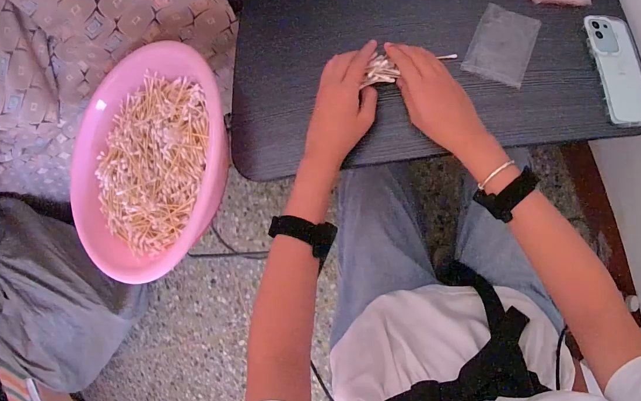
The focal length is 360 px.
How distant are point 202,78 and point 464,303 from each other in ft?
1.475

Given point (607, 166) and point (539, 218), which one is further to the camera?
point (607, 166)

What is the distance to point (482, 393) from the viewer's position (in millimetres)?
314

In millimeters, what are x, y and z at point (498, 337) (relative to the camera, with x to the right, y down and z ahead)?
(192, 160, 347)

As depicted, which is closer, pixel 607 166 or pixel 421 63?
pixel 421 63

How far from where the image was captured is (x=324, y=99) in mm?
393

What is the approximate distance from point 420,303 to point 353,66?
30.1cm

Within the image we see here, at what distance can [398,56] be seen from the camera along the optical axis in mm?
382

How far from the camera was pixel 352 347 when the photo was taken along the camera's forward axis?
435 mm

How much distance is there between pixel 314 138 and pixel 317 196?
6.4 cm

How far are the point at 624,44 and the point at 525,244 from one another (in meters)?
0.326

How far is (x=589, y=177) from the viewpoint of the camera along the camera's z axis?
0.660 meters

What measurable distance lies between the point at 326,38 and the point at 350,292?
362 mm

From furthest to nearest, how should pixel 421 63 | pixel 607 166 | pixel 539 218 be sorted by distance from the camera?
pixel 607 166 > pixel 421 63 > pixel 539 218

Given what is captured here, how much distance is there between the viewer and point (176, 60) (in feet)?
1.624

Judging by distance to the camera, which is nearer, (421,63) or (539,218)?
(539,218)

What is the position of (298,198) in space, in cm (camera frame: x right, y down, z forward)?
(-2.5, -0.2, 39.8)

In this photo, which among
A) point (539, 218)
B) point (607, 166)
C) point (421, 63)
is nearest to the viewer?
point (539, 218)

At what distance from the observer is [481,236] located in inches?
20.50

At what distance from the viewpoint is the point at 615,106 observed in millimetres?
322

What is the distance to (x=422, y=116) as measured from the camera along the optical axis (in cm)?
36.6

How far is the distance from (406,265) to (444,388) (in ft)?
0.704

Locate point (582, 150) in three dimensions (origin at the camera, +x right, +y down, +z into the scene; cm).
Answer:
(60.2, -12.0, 66.7)
